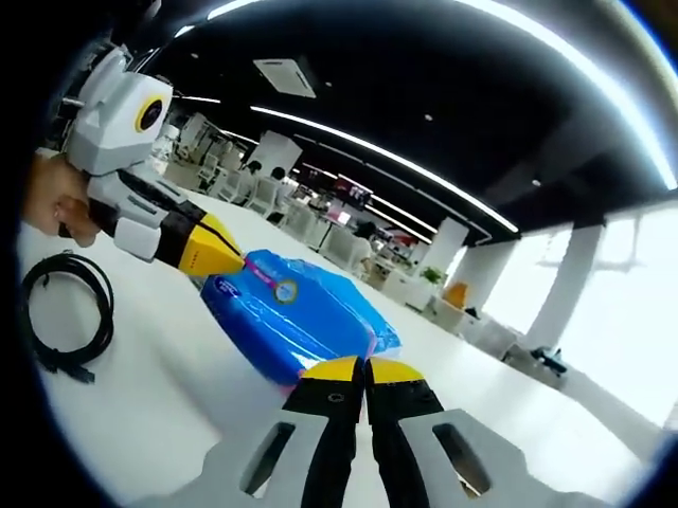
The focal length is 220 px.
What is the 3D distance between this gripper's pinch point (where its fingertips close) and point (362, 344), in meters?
0.027

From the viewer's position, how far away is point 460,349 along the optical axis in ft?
2.476

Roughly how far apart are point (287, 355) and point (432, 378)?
37.9 cm

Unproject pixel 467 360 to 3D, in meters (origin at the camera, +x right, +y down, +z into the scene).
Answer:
(0.385, 0.360, 0.655)

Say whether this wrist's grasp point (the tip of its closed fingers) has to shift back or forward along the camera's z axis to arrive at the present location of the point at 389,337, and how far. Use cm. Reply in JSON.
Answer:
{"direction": "forward", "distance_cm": 5.2}

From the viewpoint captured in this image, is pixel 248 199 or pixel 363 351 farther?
pixel 248 199

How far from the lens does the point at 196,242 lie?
0.124 meters

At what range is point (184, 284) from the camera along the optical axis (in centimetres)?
24.0

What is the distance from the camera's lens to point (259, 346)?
134mm

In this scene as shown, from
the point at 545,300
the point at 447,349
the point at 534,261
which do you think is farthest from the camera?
the point at 534,261

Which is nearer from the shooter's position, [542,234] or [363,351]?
[363,351]

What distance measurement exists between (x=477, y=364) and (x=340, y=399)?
803 millimetres

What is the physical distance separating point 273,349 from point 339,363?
0.183ft

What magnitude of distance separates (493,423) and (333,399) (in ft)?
1.409

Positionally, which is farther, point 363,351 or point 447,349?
point 447,349

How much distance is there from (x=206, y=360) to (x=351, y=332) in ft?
0.476

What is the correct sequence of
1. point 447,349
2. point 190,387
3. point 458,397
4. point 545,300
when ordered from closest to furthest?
point 190,387
point 458,397
point 447,349
point 545,300

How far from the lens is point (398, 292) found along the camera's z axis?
278.5 cm

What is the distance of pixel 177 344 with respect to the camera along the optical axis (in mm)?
149

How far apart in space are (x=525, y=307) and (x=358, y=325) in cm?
274.5

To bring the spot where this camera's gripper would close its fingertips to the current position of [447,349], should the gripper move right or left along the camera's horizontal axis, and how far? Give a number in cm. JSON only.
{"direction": "right", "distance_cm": 29.8}

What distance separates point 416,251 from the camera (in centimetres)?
425.6

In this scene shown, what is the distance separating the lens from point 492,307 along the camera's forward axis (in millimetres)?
2669

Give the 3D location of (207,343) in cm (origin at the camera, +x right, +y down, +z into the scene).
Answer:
(-15.5, 8.9, 18.1)

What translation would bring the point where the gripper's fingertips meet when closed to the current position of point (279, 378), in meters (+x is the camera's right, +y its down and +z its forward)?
(-0.064, 0.026, 0.000)

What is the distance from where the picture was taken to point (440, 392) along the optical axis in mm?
344

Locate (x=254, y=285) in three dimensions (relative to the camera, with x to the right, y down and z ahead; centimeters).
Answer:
(-8.1, 2.2, 16.4)
